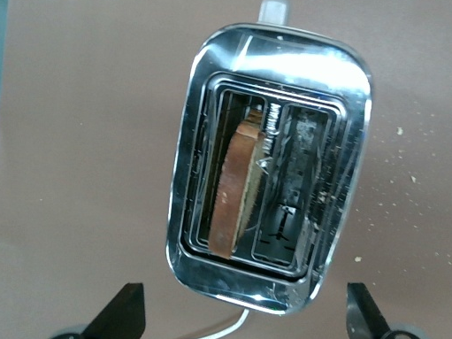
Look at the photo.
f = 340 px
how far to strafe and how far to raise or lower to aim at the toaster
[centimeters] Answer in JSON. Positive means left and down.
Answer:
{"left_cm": -1.2, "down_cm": -3.4}
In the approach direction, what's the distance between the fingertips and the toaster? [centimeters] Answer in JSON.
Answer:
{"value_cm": 13.6}
